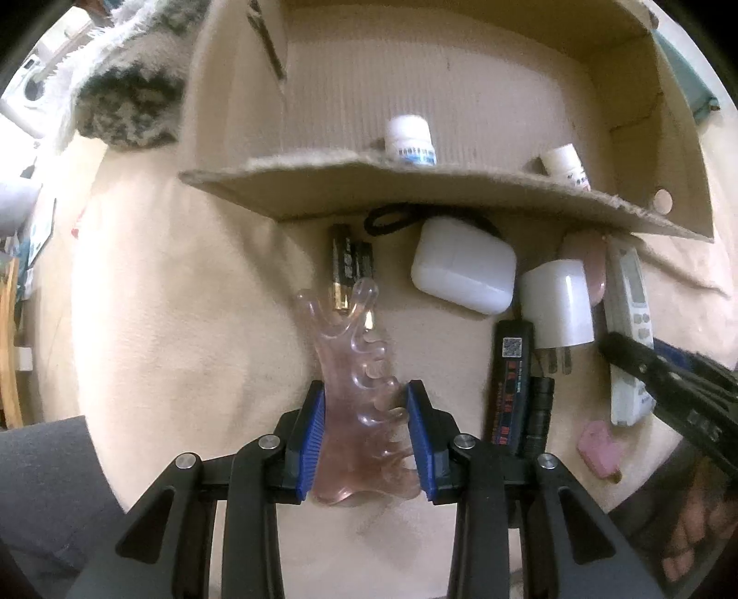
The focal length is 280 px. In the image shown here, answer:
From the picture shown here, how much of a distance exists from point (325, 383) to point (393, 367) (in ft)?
0.11

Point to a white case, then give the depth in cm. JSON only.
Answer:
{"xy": [463, 272], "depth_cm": 12.1}

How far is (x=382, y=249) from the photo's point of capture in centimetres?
13.5

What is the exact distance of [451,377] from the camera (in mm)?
130

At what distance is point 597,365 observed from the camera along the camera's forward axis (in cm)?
13.5

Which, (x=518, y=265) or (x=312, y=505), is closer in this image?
(x=312, y=505)

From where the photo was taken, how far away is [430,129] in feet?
0.45

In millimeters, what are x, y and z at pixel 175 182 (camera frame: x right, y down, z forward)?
(-120, -82, 135)

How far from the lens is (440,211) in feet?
0.42

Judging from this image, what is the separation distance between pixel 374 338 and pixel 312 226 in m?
0.06

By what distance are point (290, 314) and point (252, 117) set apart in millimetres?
88

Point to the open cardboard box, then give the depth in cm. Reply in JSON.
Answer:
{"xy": [462, 82], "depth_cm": 13.2}

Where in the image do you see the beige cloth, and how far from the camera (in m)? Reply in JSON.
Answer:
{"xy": [184, 346], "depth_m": 0.125}

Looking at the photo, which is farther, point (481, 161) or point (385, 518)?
point (481, 161)

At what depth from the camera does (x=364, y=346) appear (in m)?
0.12

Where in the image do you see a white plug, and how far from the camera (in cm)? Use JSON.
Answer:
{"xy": [555, 303], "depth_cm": 11.0}

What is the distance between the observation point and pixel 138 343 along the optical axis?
0.406 ft

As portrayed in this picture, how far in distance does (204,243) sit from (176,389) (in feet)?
0.26

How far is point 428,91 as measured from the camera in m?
0.13

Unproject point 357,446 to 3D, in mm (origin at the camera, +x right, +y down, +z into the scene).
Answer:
(-4, 56, 111)

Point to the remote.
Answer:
(629, 295)
